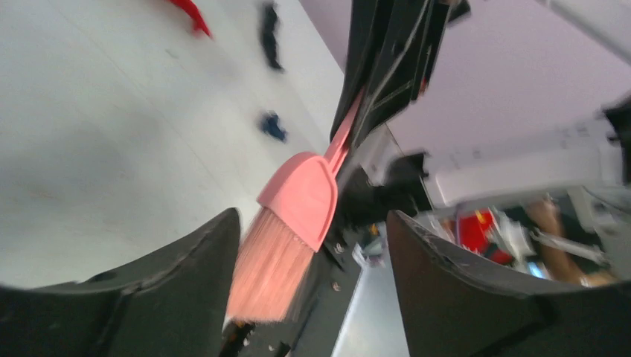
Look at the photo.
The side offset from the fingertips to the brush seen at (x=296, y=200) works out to 10 mm to the left.
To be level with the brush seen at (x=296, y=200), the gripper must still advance 27 mm.
